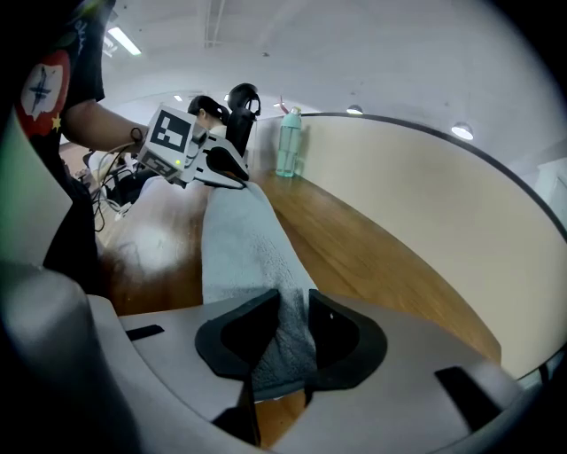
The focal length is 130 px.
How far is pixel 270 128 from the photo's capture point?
0.752 meters

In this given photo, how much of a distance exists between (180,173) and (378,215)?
1.398ft

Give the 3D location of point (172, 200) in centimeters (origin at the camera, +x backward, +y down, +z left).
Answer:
(-27.8, -6.3, 30.0)

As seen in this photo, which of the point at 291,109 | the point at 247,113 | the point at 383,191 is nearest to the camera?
the point at 383,191

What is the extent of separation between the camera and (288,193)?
0.395 meters

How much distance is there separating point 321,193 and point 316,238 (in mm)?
239

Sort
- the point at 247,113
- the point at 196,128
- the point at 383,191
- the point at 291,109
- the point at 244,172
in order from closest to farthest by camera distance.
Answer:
the point at 196,128
the point at 244,172
the point at 383,191
the point at 291,109
the point at 247,113

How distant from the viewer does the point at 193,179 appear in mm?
190

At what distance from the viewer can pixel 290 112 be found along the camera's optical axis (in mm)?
405

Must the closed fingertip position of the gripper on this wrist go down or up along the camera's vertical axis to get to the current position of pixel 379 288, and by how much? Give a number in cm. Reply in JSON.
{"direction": "down", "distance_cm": 4.1}

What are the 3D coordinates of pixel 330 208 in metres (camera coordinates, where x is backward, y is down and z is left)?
(-0.350, -0.045, -0.111)

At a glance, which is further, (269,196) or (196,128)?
(269,196)

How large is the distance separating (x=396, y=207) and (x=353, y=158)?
184 mm

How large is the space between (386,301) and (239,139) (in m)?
0.862

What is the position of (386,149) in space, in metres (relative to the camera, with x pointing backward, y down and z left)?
(-0.262, -0.189, -0.243)

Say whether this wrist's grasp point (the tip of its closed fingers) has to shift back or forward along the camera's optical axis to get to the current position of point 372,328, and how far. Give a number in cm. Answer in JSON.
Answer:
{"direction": "back", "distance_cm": 5.9}

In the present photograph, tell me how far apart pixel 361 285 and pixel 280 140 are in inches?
21.55

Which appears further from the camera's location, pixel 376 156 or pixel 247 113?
pixel 247 113

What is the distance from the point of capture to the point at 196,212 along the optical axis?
25.2cm

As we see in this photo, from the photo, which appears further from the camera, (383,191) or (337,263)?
(383,191)

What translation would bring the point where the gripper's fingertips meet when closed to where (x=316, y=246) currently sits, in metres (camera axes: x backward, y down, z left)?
(-0.119, -0.016, -0.055)

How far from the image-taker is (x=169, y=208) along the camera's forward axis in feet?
0.814

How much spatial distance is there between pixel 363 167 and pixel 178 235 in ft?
1.501

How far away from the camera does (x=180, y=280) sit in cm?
13.3

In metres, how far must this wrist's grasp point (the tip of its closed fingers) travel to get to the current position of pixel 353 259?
0.155

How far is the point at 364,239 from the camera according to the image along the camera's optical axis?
0.259 metres

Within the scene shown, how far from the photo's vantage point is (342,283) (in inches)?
6.71
